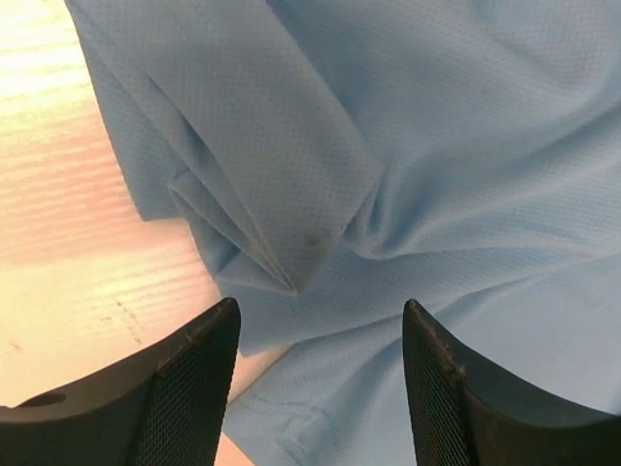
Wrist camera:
### Q: distance between the surface at (46, 415) and the bare table at (19, 157)?
a: 51 mm
b: 112 mm
b: 112 mm

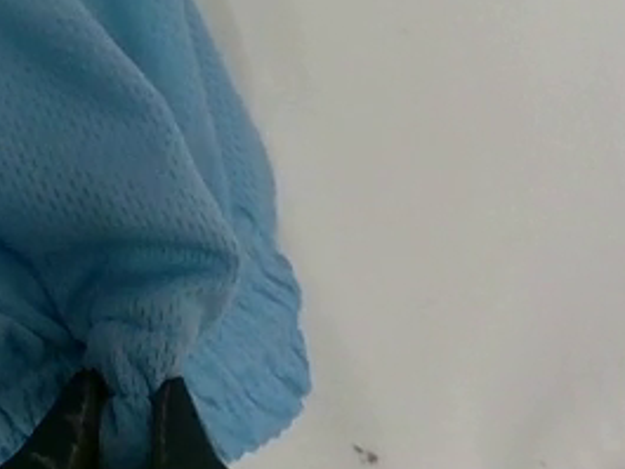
### Q: distance between the gathered waistband at (253, 354) and the surface at (387, 250)?
a: 62 mm
b: 101 mm
c: 38 mm
d: 23 mm
a: 62 mm

